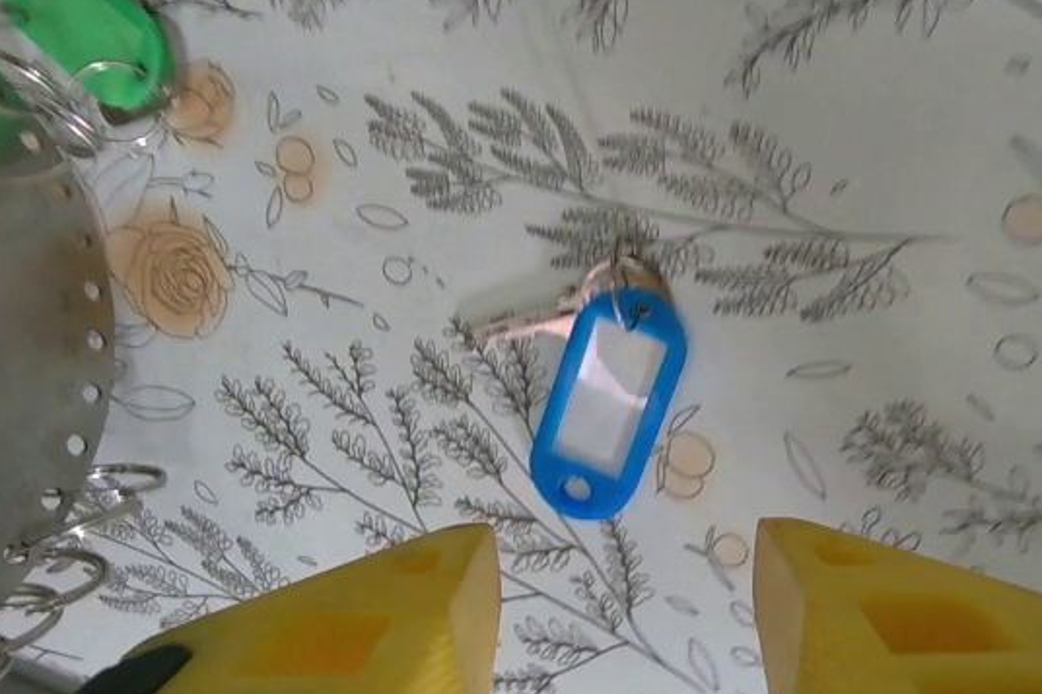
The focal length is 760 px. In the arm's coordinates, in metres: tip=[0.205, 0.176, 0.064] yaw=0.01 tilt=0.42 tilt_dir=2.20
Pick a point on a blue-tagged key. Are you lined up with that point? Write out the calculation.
Blue-tagged key: at (609, 397)
Where the gripper would land: (693, 428)
Offset right in the picture ≈ -0.017 m
Offset up in the picture ≈ 0.005 m
Picture right, in the arm's axes = (cos(yaw), sin(yaw)) = (cos(0.01), sin(0.01)) = (1.000, 0.010)
Picture up, in the arm's axes = (-sin(yaw), cos(yaw)) = (-0.010, 1.000)
Move = offset right · picture right + offset up · picture up = -0.017 · (1.000, 0.010) + 0.005 · (-0.010, 1.000) = (-0.017, 0.005) m
New position = tip + move = (0.205, 0.176) + (-0.017, 0.005) = (0.188, 0.181) m
Length of the move = √((-0.017)² + 0.005²) = 0.018 m
Lined up (within 0.02 m)? 0.018 < 0.02, so yes
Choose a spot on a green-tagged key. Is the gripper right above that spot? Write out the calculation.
Green-tagged key: at (76, 8)
Where the gripper would land: (693, 428)
Offset right in the picture ≈ -0.128 m
Offset up in the picture ≈ 0.085 m
Picture right, in the arm's axes = (cos(yaw), sin(yaw)) = (cos(0.01), sin(0.01)) = (1.000, 0.010)
Picture up, in the arm's axes = (-sin(yaw), cos(yaw)) = (-0.010, 1.000)
Move = offset right · picture right + offset up · picture up = -0.128 · (1.000, 0.010) + 0.085 · (-0.010, 1.000) = (-0.129, 0.084) m
New position = tip + move = (0.205, 0.176) + (-0.129, 0.084) = (0.076, 0.260) m
Length of the move = √((-0.129)² + 0.084²) = 0.154 m
Lined up (within 0.02 m)? 0.154 ≥ 0.02, so no
